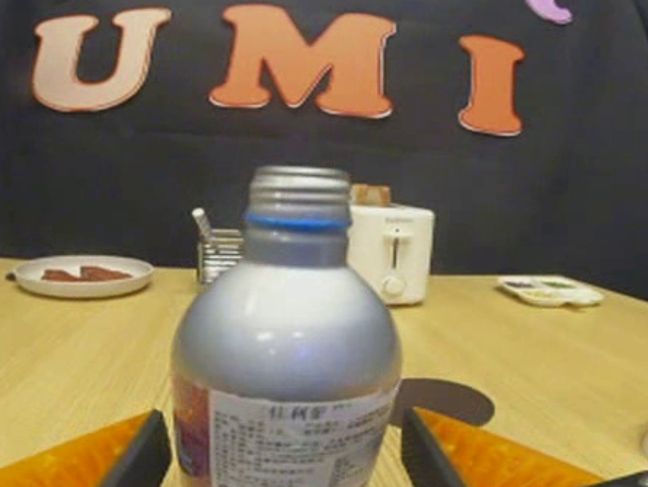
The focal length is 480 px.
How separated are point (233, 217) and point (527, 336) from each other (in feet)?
2.073

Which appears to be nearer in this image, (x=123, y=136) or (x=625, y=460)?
(x=625, y=460)

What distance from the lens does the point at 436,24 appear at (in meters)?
0.943

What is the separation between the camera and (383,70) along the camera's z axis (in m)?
0.948

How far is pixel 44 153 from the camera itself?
35.34 inches

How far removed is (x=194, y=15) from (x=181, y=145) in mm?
336

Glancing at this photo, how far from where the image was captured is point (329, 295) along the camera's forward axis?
127 mm

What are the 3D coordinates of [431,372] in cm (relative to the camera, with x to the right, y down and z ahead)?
(10.2, 13.6, 42.2)

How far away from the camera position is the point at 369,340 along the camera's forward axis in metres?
0.126

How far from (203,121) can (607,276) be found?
3.288 feet

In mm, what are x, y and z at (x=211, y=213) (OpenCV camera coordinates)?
(-227, -71, 952)

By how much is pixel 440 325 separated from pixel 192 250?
57.4 cm

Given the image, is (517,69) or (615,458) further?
(517,69)

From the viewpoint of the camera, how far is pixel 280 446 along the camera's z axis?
0.385 ft

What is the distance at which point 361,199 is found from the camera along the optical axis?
0.752 metres

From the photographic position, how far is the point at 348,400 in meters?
0.119

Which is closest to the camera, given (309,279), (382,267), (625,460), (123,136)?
(309,279)

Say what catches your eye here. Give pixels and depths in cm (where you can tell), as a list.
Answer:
- small wire holder (217,252)
- small flat dish (551,290): 76.1 cm
- white toaster (390,250): 66.9 cm
- silver bottle (284,336): 11.8 cm
- white plate (83,276)
- dark round coaster (447,398): 35.7 cm
